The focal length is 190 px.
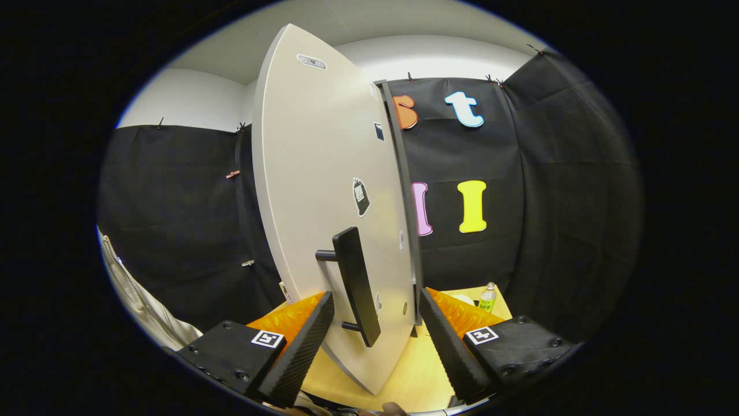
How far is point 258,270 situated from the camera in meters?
1.00

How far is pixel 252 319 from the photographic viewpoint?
0.84 m

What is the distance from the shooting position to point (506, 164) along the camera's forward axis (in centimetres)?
70.6

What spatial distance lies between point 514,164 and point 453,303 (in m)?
0.92

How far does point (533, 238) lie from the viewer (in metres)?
0.65

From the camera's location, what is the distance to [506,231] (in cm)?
76.9

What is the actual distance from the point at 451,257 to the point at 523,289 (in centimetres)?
48.4

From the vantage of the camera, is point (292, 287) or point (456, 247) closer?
point (292, 287)

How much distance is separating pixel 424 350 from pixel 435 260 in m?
0.52

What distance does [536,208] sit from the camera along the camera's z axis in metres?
0.62

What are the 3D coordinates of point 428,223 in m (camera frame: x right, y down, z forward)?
(0.250, 0.044, 0.853)

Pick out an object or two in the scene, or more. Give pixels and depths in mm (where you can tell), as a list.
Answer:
- yellow tabletop [403, 370]
- shoe cabinet door [324, 174]
- green label [488, 297]: 475 mm

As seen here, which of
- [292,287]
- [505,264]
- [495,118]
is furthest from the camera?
[505,264]

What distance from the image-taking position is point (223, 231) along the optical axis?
0.84 m

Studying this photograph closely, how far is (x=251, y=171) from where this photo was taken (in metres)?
0.94

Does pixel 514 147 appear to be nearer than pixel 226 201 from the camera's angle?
Yes

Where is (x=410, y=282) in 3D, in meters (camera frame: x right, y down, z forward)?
(0.084, 0.176, 0.406)

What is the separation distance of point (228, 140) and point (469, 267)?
5.579 ft
